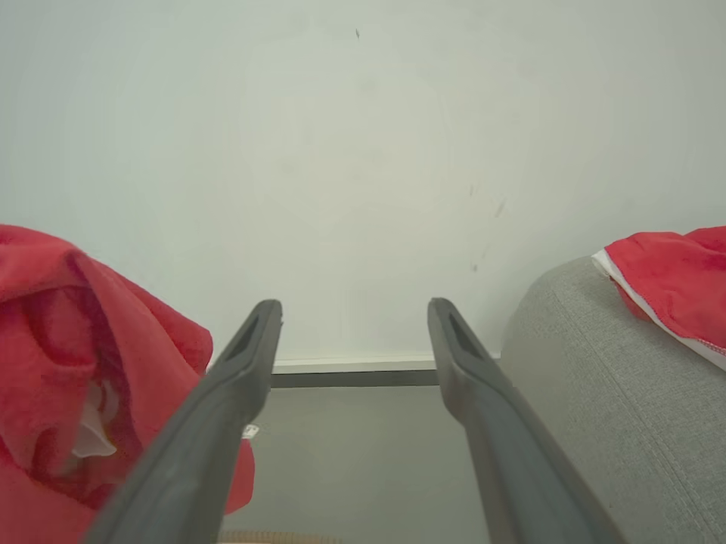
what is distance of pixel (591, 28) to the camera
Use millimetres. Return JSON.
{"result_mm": 428}
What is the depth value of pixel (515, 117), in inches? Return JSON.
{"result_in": 18.9}
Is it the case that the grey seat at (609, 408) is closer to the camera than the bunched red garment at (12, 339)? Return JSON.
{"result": false}
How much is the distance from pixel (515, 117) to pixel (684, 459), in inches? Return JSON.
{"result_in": 16.3}
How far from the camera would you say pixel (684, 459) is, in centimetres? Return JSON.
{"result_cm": 20.5}
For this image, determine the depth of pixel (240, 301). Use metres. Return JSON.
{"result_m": 0.660}
